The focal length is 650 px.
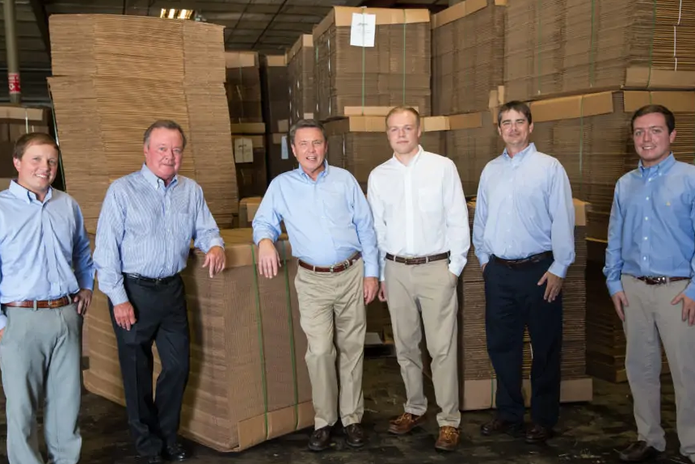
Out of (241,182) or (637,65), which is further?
(241,182)

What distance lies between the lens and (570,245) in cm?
350

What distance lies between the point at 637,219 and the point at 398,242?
1.24 metres

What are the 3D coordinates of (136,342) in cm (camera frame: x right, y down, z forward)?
(-109, 57, 338)

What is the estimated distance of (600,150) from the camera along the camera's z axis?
4.54m

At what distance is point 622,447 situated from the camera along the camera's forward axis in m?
3.62

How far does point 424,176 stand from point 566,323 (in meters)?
1.55

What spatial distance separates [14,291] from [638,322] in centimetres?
304

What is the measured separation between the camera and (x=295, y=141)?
354 cm

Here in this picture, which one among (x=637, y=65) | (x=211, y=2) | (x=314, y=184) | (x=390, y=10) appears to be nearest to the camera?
(x=314, y=184)

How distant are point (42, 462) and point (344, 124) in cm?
346

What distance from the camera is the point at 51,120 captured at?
8863 mm

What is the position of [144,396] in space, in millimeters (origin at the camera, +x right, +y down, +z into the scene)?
(-1079, 873, 3470)

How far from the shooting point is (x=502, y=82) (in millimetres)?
5307

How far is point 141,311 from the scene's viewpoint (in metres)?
3.35

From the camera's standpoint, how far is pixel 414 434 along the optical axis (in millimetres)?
3889

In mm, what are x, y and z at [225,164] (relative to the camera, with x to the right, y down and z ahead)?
(-922, -511, 4969)

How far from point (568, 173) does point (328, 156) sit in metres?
2.16

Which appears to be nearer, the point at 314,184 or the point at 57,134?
the point at 314,184

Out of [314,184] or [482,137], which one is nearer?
[314,184]

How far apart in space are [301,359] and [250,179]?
385cm

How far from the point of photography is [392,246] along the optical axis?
3.70 m

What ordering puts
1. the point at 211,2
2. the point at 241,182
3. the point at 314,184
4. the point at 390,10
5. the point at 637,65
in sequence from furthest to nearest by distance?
the point at 211,2, the point at 241,182, the point at 390,10, the point at 637,65, the point at 314,184
